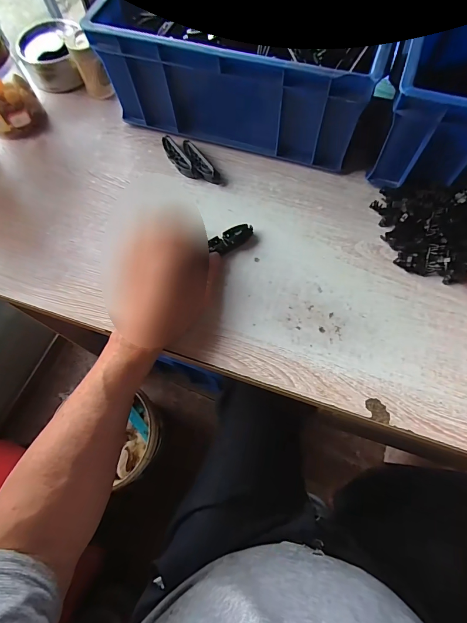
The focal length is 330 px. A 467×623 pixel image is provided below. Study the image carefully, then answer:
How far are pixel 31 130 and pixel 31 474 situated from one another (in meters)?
0.481

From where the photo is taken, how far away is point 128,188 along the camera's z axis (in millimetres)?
453

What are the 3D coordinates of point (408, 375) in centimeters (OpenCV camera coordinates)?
(18.2, 6.6, 34.2)

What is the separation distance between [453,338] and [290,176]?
10.98 inches

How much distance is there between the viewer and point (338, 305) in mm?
374

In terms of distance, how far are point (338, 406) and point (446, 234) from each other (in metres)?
0.239

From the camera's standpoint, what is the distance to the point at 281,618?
0.269 metres

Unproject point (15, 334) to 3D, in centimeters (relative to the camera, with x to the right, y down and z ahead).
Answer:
(-74.0, 7.9, 112.0)

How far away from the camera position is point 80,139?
0.495 meters

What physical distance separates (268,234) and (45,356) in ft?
3.134

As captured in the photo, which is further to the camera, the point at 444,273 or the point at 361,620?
the point at 444,273

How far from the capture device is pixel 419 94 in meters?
0.313

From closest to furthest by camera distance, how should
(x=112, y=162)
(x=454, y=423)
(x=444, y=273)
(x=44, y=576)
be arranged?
(x=44, y=576)
(x=454, y=423)
(x=444, y=273)
(x=112, y=162)

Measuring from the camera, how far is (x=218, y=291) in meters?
0.376

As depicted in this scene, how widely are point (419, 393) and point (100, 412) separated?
1.030 feet

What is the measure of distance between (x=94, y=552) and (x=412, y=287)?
923 mm

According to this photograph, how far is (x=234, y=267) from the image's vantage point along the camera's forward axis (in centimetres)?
39.4

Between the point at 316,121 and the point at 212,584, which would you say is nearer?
the point at 212,584

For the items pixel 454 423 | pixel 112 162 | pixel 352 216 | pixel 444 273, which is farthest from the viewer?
pixel 112 162

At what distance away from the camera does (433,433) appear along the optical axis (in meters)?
0.319

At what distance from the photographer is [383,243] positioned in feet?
1.309

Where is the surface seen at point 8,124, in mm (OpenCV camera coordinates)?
(-319, -265, 468)
